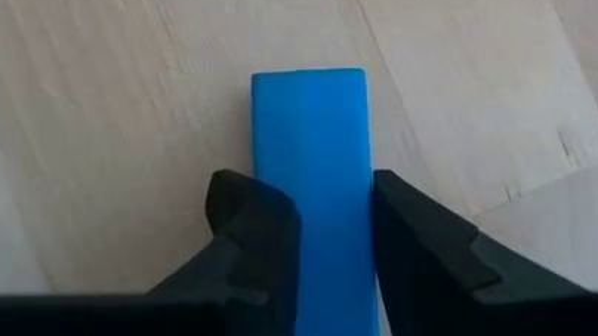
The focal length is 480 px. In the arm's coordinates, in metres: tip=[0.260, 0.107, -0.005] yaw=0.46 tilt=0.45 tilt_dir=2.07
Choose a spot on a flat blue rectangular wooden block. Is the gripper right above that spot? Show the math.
Flat blue rectangular wooden block: at (314, 168)
Going straight down, the gripper lands at: (342, 192)
Error right in the picture ≈ -0.006 m
Error up in the picture ≈ 0.006 m
Picture right, in the arm's axes = (cos(yaw), sin(yaw)) = (cos(0.46), sin(0.46)) = (0.896, 0.444)
Picture up, in the arm's axes = (-sin(yaw), cos(yaw)) = (-0.444, 0.896)
Move = error right × picture right + error up × picture up = -0.006 × (0.896, 0.444) + 0.006 × (-0.444, 0.896) = (-0.008, 0.003) m
Goal = tip + move = (0.260, 0.107) + (-0.008, 0.003) = (0.252, 0.110) m
Distance to move = √((-0.008)² + 0.003²) = 0.009 m
Lined up (within 0.02 m)? 0.009 < 0.02, so yes
